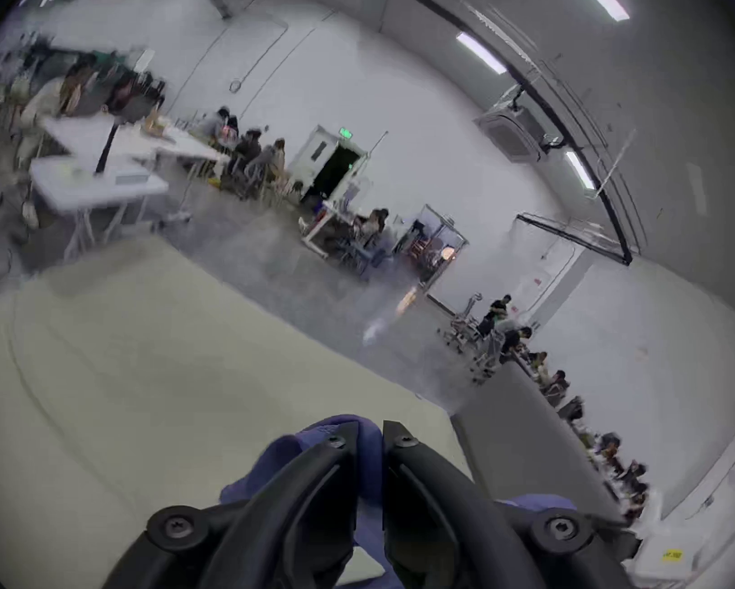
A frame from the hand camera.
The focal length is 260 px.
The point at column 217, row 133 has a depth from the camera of 333 centimeters.
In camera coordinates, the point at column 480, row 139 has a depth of 589 centimeters.
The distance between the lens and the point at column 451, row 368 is 389 centimeters.
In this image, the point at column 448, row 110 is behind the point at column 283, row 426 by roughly 486 centimeters.
